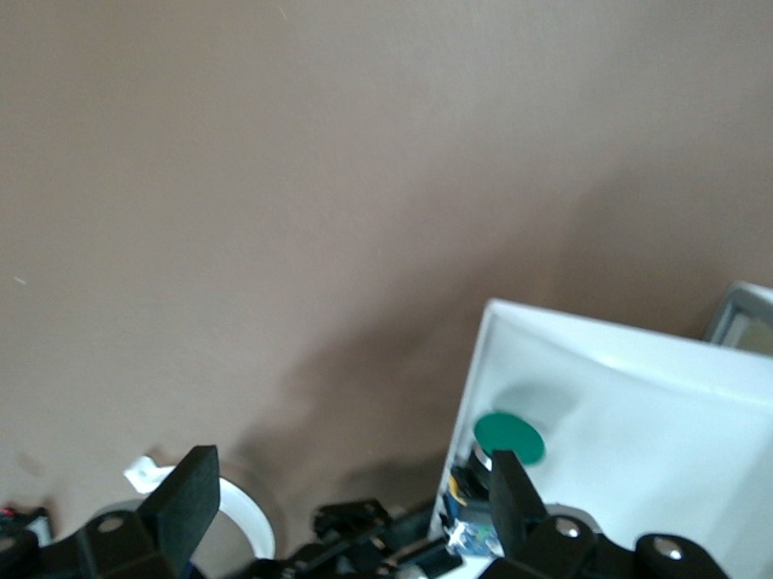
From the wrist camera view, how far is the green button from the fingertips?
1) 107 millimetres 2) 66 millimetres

1) 107 millimetres

